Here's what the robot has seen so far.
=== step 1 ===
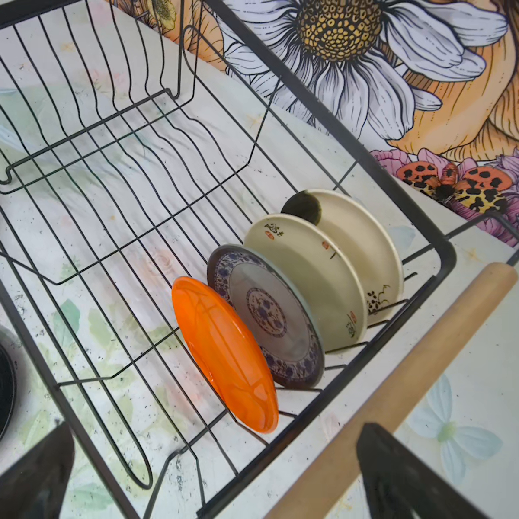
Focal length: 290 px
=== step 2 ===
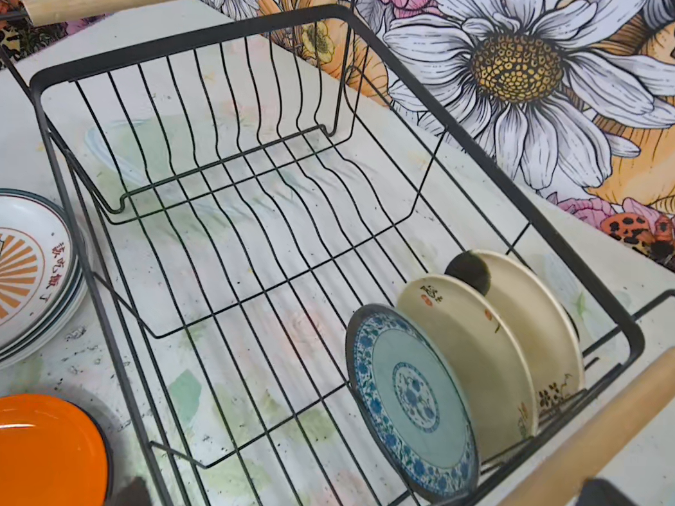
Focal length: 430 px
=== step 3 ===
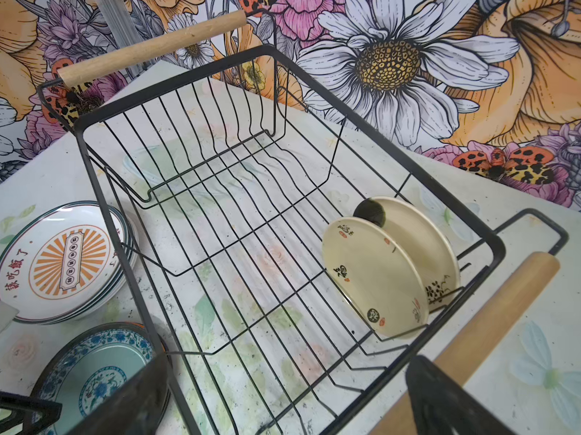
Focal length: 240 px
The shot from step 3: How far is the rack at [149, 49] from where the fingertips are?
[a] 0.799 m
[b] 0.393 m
b
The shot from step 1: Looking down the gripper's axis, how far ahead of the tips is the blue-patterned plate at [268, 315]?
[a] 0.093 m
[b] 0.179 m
b
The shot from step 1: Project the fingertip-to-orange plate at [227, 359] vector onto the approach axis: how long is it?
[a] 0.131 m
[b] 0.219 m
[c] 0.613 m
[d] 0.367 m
a
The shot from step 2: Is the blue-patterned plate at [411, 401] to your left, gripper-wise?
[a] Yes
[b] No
b
